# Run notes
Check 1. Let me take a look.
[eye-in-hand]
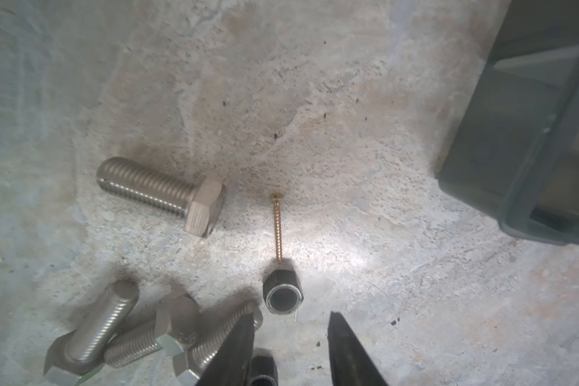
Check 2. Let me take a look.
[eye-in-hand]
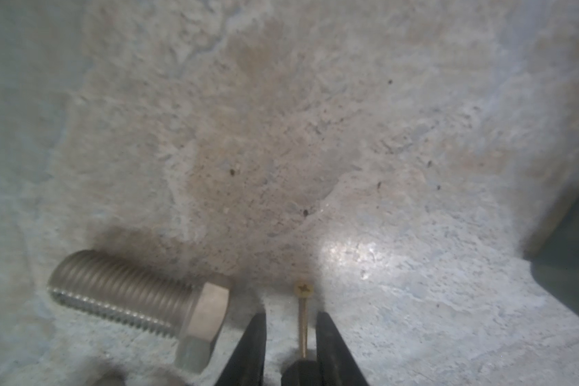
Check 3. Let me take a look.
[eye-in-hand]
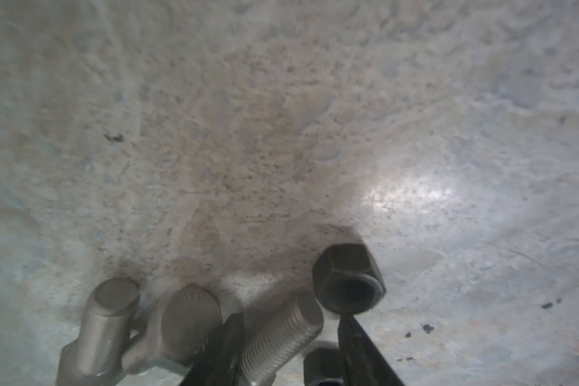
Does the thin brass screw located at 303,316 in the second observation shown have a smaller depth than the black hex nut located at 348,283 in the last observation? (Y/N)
N
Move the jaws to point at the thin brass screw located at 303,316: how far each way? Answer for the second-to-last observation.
right 0.6 cm and up 0.3 cm
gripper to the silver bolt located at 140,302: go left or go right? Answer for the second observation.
left
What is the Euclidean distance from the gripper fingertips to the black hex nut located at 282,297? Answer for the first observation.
3.6 cm
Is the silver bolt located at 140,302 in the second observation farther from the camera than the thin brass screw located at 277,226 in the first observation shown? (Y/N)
N
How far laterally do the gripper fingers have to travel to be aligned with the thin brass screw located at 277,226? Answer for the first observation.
left 0.6 cm
